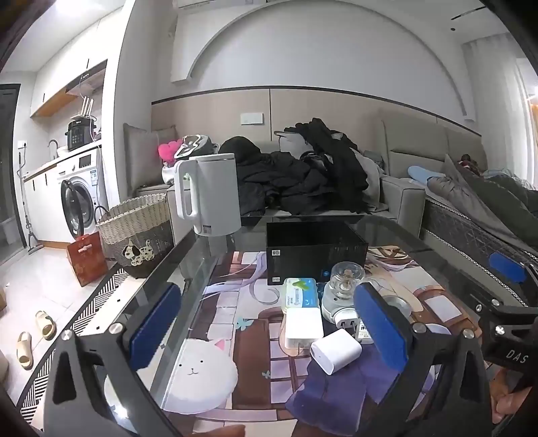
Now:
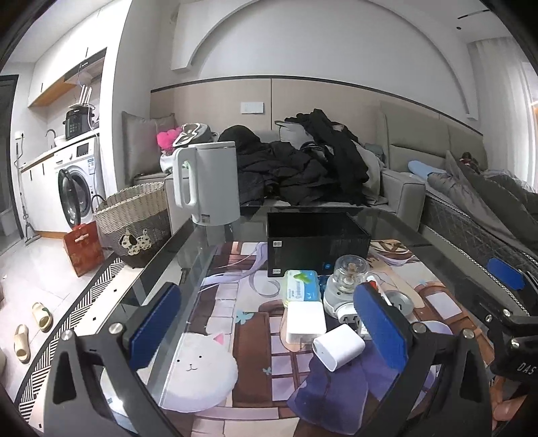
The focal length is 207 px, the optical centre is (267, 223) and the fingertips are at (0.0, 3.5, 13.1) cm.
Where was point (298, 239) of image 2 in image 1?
[296, 247]
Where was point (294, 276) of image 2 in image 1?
[292, 283]
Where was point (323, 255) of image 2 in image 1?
[322, 262]
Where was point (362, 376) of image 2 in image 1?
[360, 379]
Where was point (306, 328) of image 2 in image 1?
[304, 333]
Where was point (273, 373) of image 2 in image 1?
[272, 377]
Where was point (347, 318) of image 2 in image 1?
[344, 323]
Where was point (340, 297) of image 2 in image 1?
[337, 303]
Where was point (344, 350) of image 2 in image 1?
[341, 353]
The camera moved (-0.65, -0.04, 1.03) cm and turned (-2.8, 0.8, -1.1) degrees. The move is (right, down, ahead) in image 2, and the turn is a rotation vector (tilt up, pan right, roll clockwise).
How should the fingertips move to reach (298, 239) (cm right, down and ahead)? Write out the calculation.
In image 1: (296, 247)
Lens distortion: small
With the camera's turn undone = (296, 247) rotated by (2.8, -0.8, 1.1) degrees = (293, 237)
Shift in x = 293 − 298 = -5 px, too small to triangulate
Depth ≈ 30.3 cm
Right of the camera = (x − centre x) × depth ÷ focal length = (298 − 267) × 30.3 ÷ 207 = 4.5 cm
Down from the camera = (y − centre y) × depth ÷ focal length = (239 − 223) × 30.3 ÷ 207 = 2.3 cm
Offset = (right, down, depth) − fingertips = (4.5, 2.3, 30.3) − (0.0, 3.5, 13.1) = (4.5, -1.2, 17.2) cm
Between the fingers? no
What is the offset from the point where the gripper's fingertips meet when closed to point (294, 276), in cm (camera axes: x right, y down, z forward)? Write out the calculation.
In image 1: (292, 283)
Lens distortion: small
With the camera's turn undone = (292, 283) rotated by (2.8, -0.8, 1.1) degrees = (288, 273)
Shift in x = 288 − 294 = -6 px, too small to triangulate
Depth ≈ 30.5 cm
Right of the camera ≈ 4.0 cm
Down from the camera ≈ 8.0 cm
Offset = (right, down, depth) − fingertips = (4.0, 8.0, 30.5) − (0.0, 3.5, 13.1) = (4.0, 4.5, 17.4) cm
Between the fingers? no
